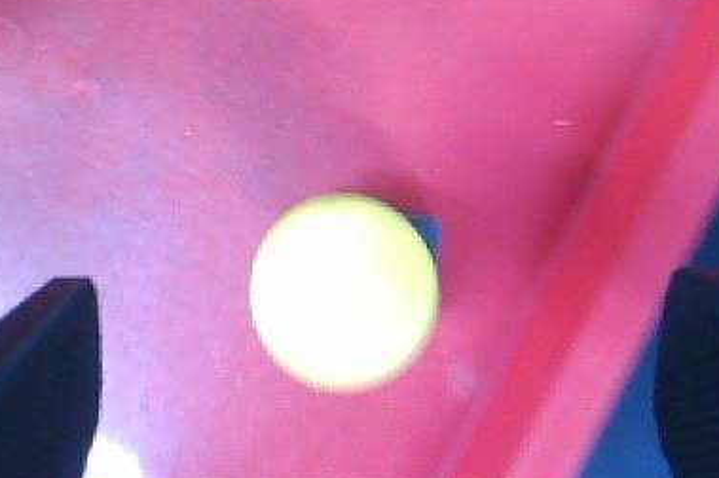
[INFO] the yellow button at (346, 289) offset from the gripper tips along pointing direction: 2.7 in
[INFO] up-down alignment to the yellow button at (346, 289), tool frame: down 1.4 in
